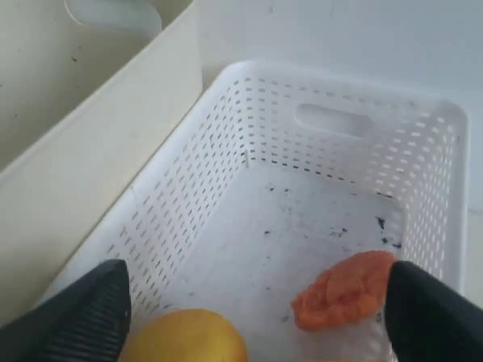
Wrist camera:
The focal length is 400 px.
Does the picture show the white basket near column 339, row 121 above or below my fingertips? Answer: Above.
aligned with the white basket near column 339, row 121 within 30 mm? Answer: No.
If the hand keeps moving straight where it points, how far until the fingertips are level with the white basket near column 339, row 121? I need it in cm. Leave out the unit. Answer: 15
